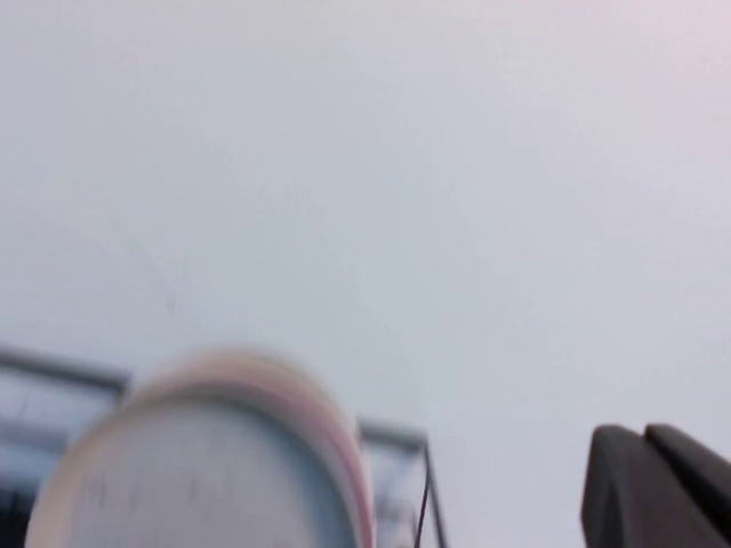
depth from camera for the surface at (163, 192)
Its depth is about 44.0 cm.
distance from the surface at (671, 504) to the surface at (617, 64)?
Around 40.2 cm, point to point.
Camera distance of the surface at (412, 299)?
It's 46.2 cm away.
How far away from the viewer does the surface at (569, 117) sit?
Maybe 43.9 cm.
